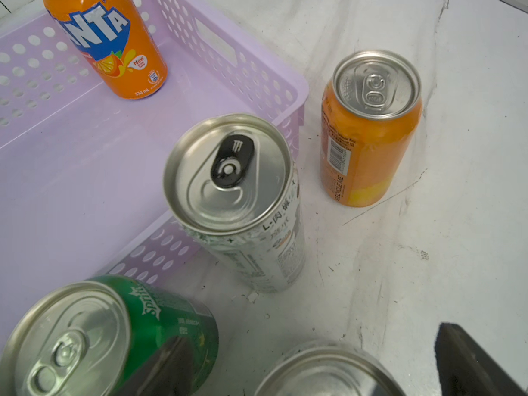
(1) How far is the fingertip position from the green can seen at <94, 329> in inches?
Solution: 3.5 inches.
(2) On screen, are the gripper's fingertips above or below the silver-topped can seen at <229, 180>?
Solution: Below.
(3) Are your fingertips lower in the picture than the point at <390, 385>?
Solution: No.
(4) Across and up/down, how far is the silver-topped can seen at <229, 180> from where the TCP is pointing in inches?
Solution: Left: 1.0 inches, up: 1.5 inches.
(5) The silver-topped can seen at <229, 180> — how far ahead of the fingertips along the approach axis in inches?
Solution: 1.5 inches.
